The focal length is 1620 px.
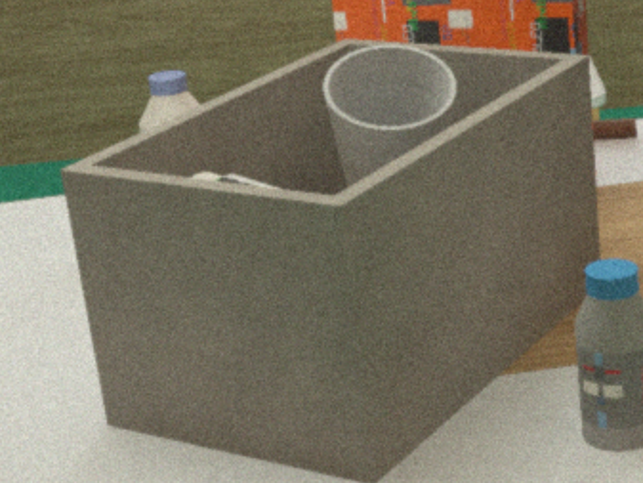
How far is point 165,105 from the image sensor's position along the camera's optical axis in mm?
1338

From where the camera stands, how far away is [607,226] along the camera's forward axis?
4.114ft

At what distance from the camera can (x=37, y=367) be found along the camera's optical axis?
113.8cm

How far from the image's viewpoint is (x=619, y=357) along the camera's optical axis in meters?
0.905

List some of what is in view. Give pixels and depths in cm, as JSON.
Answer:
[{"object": "bottle", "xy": [617, 359], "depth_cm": 90.5}, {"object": "cup", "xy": [386, 100], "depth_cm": 109.7}]

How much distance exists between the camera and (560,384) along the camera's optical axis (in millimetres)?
1015

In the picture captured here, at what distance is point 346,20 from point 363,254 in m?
0.472

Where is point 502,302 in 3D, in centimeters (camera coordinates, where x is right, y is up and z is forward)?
(11.5, -3.9, 102.9)

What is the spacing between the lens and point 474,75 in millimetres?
1134

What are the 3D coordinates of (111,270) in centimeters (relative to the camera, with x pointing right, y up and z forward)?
(-12.4, -1.7, 98.6)

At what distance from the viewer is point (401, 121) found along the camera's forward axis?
1105 mm

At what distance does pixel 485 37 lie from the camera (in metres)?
1.290
